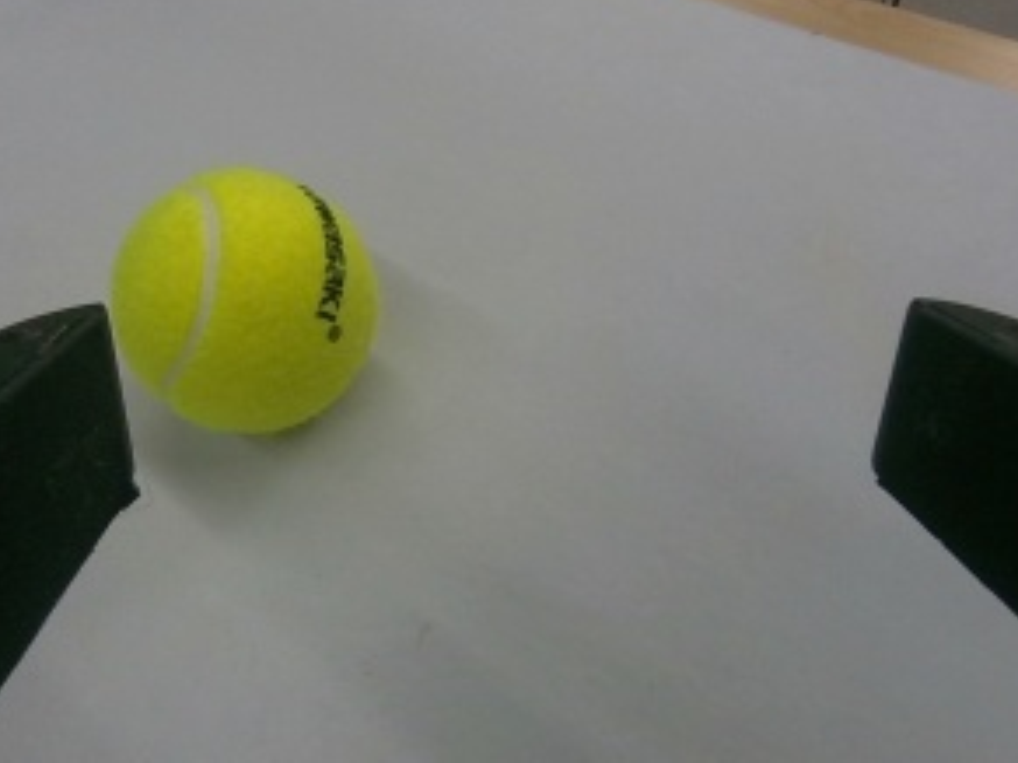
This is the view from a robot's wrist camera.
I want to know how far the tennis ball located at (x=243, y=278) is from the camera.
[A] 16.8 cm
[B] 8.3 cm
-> A
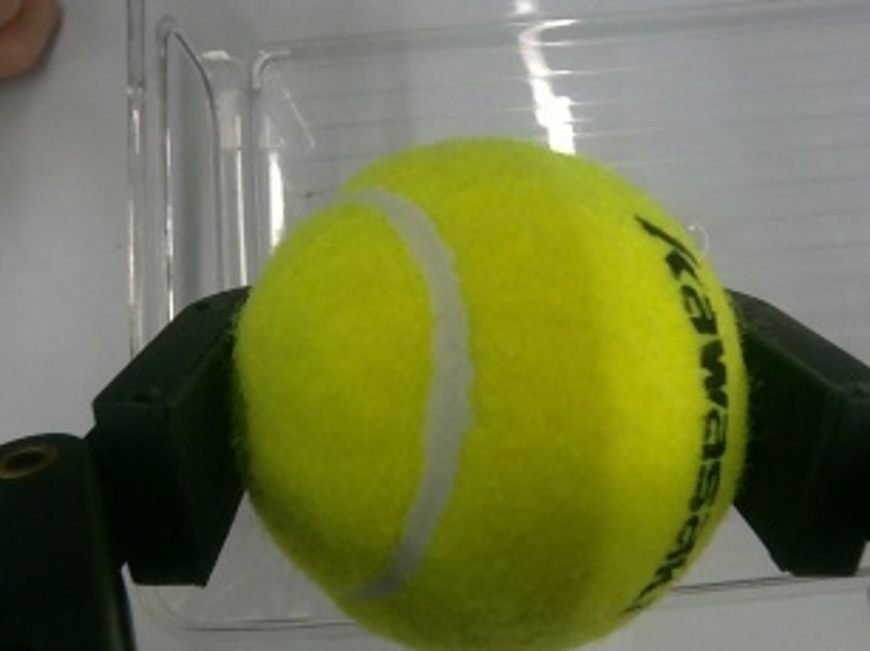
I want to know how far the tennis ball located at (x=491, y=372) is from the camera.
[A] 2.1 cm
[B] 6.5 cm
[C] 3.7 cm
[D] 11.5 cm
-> B
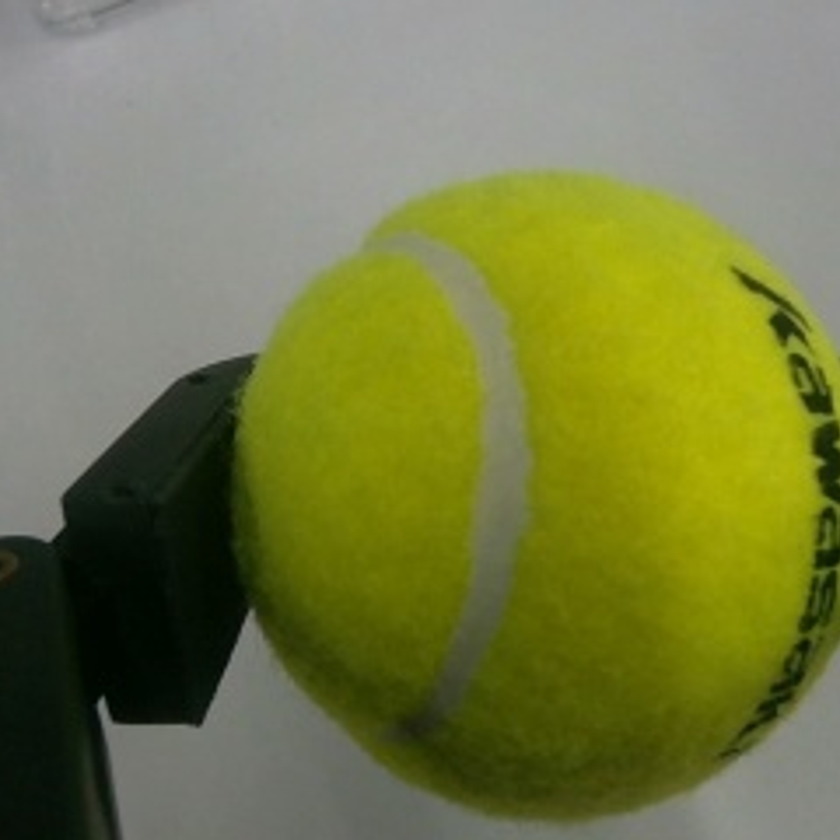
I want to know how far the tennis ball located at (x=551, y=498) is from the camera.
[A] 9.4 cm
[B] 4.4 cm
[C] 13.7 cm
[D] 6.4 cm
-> D
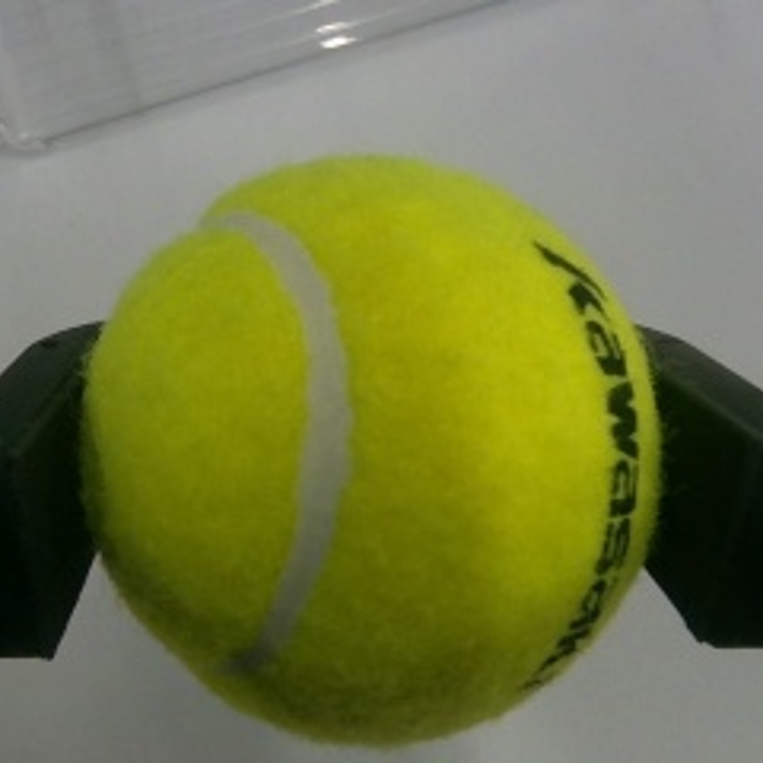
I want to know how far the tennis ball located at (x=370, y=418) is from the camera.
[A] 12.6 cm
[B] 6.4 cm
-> B
